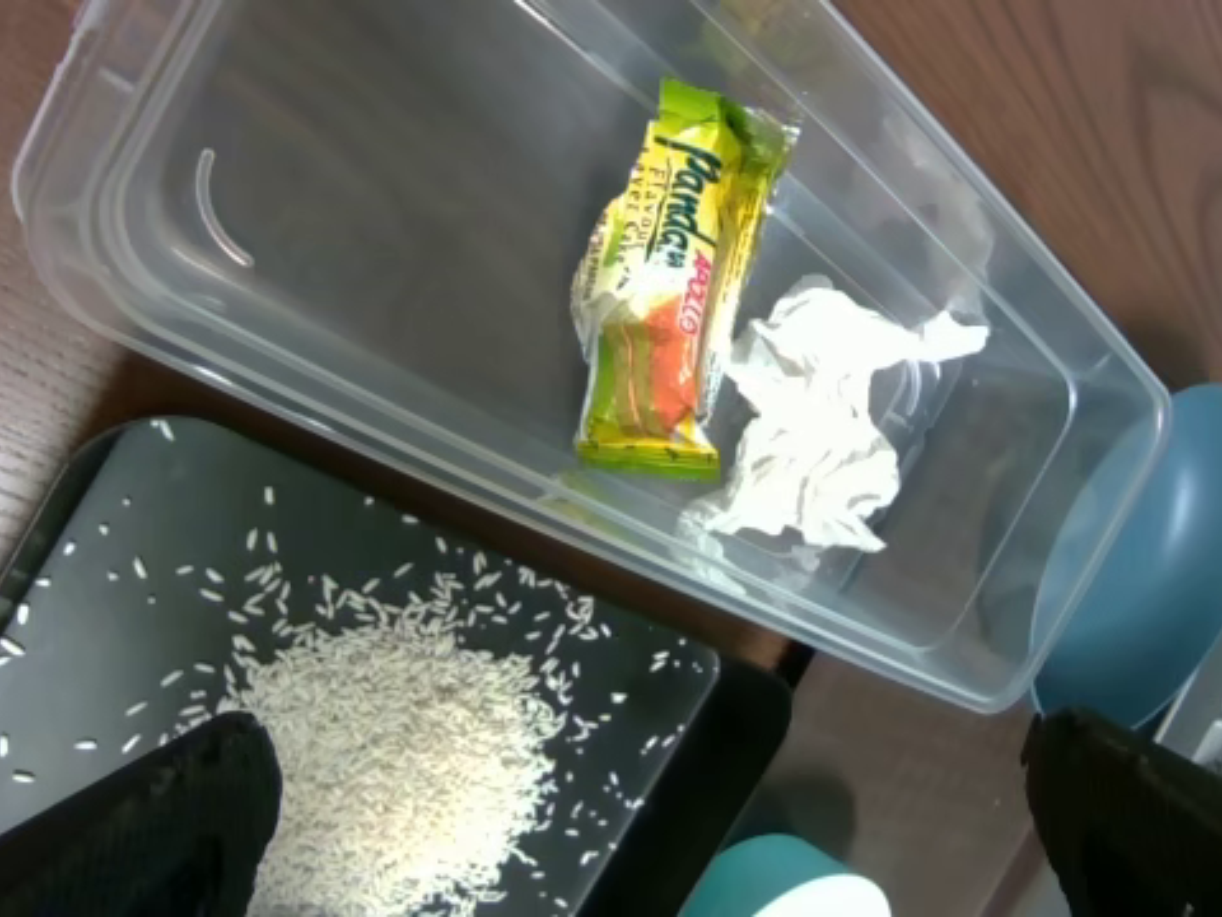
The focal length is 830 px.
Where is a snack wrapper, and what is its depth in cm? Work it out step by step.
Location: (665, 281)
Endpoints: (582, 262), (739, 294)
Apparent span = sqrt((739 - 582)^2 + (294 - 262)^2) = 160 px
Actual span: about 5.2 cm
Depth = focal length * actual span / apparent span = 830 * 5.2 / 160 = 27.0 cm
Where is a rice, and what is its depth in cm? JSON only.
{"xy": [398, 750], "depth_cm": 29.8}
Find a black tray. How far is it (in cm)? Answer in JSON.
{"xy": [1, 727], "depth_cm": 23.2}
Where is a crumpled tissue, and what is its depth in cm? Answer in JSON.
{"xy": [826, 419], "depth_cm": 30.2}
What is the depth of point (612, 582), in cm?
32.5
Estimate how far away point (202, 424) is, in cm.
23.8
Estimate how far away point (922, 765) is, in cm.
46.3
